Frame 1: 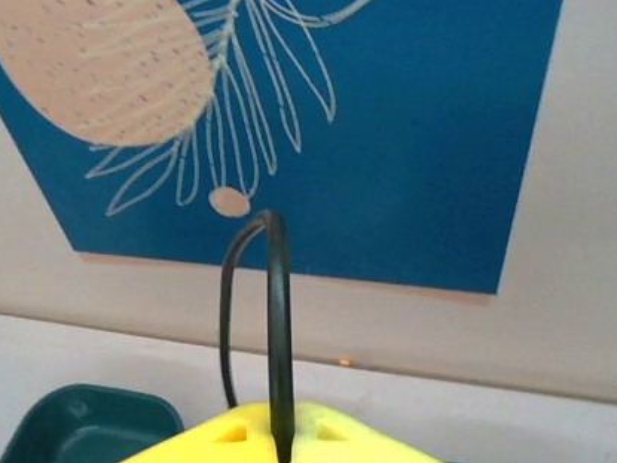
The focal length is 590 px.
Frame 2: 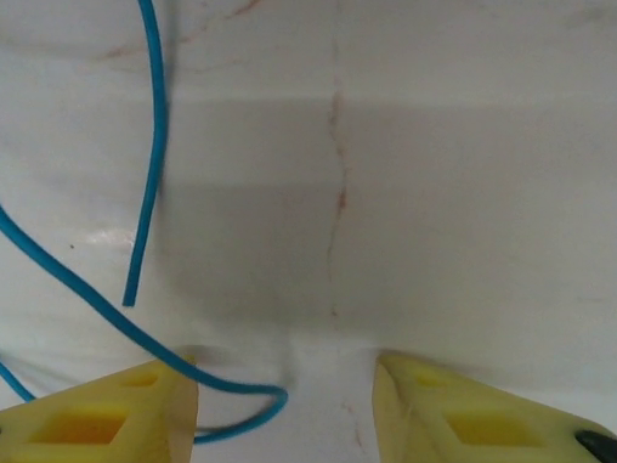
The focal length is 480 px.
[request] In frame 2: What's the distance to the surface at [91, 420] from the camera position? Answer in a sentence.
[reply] From the lens, the surface at [91, 420] is about 73 millimeters away.
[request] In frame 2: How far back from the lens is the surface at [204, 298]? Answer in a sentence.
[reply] From where the picture was taken, the surface at [204, 298] is about 92 millimeters away.
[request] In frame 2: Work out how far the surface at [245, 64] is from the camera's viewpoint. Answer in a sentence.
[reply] The picture puts the surface at [245, 64] at a depth of 71 millimeters.
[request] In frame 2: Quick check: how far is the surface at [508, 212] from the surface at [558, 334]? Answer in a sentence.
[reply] The distance from the surface at [508, 212] to the surface at [558, 334] is 28 millimeters.
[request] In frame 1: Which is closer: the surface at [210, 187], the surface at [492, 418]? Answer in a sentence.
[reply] Comparing how far the surface at [210, 187] and the surface at [492, 418] are from the camera, the nearer is the surface at [210, 187].
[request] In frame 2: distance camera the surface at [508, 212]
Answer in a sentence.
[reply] The surface at [508, 212] has a depth from the camera of 81 millimeters.
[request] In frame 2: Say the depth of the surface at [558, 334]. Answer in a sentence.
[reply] Seen from the camera, the surface at [558, 334] lies at a depth of 92 millimeters.
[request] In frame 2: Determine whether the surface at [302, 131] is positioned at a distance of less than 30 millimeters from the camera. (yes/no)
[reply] no
